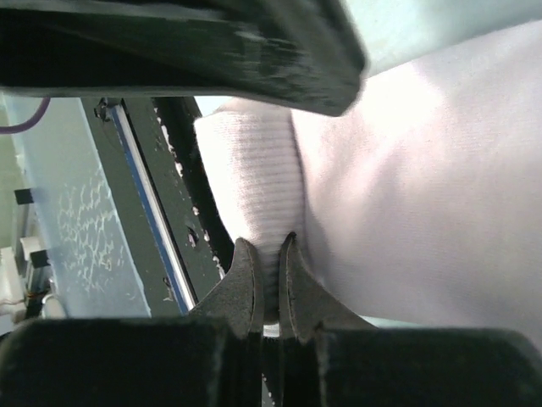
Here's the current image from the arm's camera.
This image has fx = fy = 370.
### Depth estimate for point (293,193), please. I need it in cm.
13.8

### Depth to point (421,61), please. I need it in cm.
10.6

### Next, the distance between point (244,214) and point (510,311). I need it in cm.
8.7

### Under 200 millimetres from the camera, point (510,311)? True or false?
True

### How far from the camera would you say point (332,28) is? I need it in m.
0.065

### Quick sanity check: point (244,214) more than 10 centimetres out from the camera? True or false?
True

